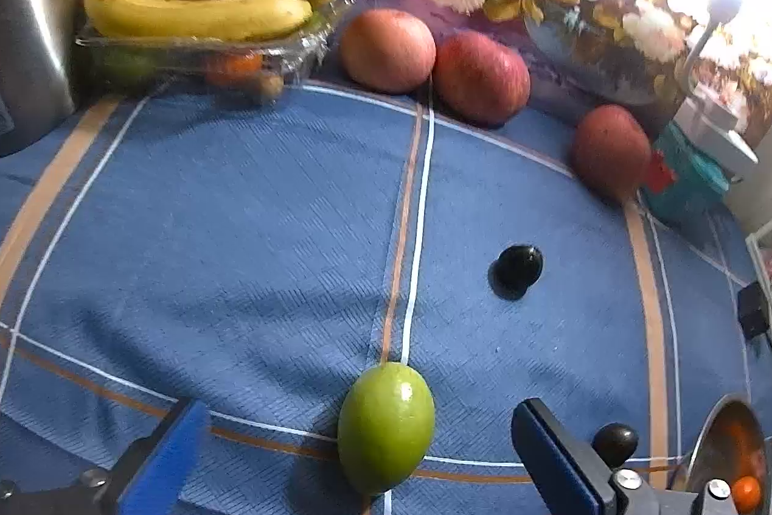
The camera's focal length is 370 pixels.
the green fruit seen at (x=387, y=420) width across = 3.6 centimetres
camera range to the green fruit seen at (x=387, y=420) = 12.7 centimetres
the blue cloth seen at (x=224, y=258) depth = 17.4 centimetres
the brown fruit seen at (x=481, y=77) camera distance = 22.6 centimetres
